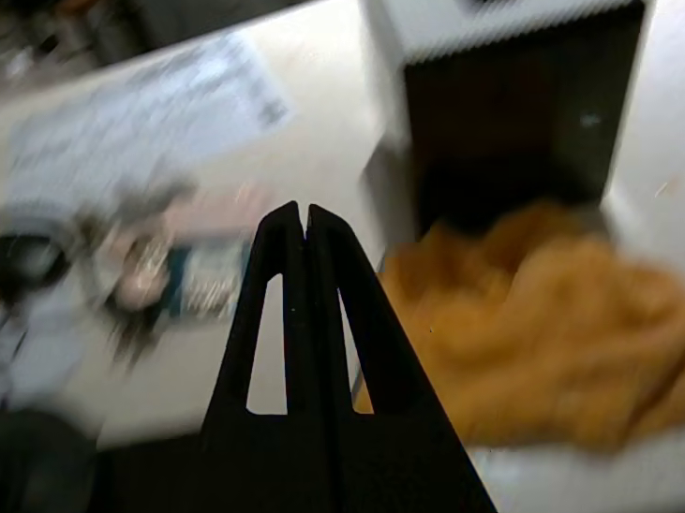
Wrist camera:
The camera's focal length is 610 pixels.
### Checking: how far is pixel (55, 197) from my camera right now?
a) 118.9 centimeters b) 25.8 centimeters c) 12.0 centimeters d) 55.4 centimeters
d)

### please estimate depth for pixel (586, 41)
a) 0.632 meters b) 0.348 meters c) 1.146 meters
b)

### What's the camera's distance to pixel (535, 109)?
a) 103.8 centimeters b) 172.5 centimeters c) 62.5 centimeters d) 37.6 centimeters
d)

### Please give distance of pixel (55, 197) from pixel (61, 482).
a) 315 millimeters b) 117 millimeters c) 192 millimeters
a)

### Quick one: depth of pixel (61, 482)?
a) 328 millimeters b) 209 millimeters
a)

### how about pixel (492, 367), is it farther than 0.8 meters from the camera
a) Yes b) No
b)

